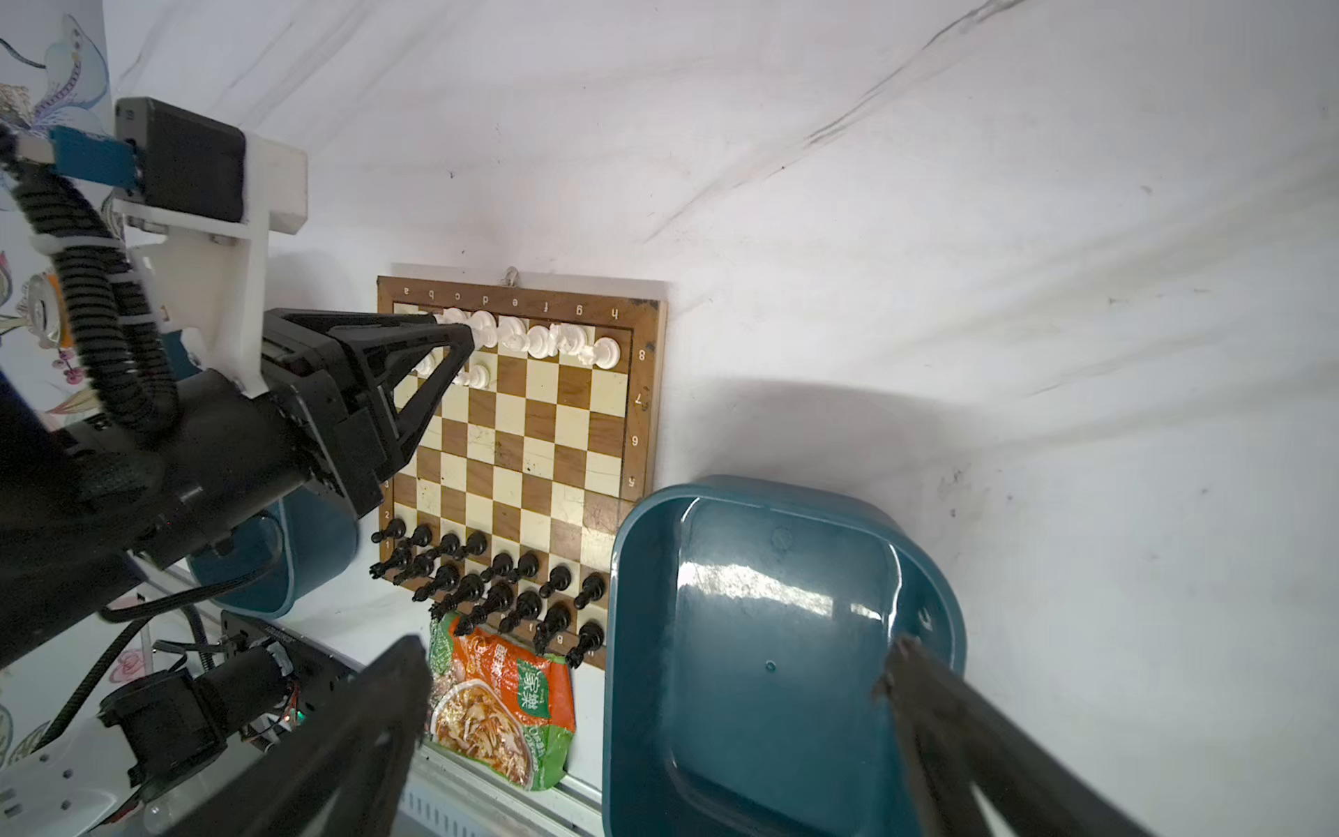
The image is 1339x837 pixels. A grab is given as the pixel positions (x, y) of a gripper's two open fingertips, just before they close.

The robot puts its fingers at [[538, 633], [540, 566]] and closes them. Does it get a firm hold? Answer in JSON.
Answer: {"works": false, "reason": "slips"}

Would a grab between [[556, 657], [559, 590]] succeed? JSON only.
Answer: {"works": true}

